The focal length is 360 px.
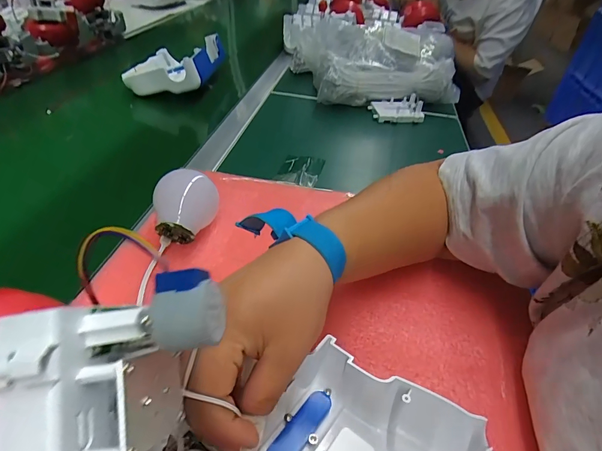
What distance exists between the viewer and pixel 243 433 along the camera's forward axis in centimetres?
17.4

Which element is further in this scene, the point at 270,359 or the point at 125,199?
the point at 125,199

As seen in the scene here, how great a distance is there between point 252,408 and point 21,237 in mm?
735

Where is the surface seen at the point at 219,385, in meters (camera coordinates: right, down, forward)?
(-0.038, 0.075, 0.168)

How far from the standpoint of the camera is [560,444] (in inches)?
7.91

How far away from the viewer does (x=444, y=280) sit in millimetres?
335

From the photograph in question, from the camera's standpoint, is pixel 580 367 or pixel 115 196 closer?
pixel 580 367

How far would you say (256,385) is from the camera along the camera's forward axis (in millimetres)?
187

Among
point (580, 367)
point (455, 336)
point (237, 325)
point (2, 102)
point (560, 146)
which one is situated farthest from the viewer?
point (2, 102)

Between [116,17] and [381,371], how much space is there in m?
1.04

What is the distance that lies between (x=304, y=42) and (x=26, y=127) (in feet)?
1.89

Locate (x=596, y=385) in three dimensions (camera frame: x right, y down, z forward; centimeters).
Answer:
(15.9, 8.6, 19.5)

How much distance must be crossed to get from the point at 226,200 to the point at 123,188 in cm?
44.6

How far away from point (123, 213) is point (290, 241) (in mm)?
676

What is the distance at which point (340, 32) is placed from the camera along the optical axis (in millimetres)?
715

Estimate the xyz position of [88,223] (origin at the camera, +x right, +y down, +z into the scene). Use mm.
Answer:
(-456, -4, 778)

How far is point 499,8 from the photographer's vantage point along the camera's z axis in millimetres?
928

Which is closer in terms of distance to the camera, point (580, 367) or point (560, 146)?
point (580, 367)

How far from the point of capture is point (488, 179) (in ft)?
0.89

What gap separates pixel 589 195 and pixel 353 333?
0.590 ft

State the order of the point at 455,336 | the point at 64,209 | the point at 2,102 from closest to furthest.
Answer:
1. the point at 455,336
2. the point at 2,102
3. the point at 64,209

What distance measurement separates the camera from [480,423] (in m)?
0.20

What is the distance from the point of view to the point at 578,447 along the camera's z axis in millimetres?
192
